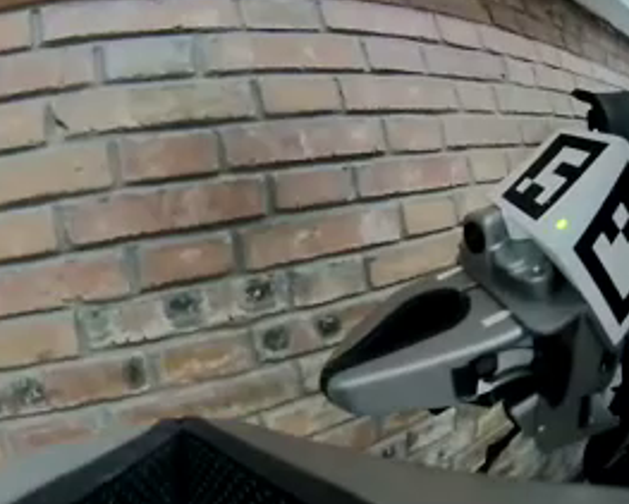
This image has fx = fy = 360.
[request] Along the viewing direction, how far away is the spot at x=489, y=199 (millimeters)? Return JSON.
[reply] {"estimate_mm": 651}
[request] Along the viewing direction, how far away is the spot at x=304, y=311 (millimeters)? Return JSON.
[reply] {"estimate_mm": 467}
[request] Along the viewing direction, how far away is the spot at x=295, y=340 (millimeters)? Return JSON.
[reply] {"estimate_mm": 461}
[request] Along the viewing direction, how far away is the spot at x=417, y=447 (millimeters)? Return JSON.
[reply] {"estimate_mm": 602}
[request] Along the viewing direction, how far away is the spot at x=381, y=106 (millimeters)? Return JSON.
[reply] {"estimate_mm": 518}
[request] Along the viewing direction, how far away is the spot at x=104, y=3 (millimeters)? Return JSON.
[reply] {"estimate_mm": 315}
